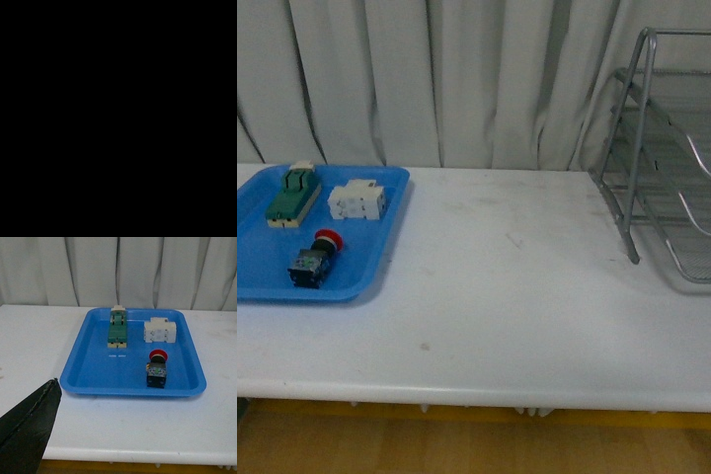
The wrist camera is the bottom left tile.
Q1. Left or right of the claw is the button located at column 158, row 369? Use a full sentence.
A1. The button located at column 158, row 369 lies to the gripper's right.

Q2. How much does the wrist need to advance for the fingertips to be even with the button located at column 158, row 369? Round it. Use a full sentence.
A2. Along the gripper's pointing direction, the button located at column 158, row 369 lies ahead of the fingertips by 28 cm.

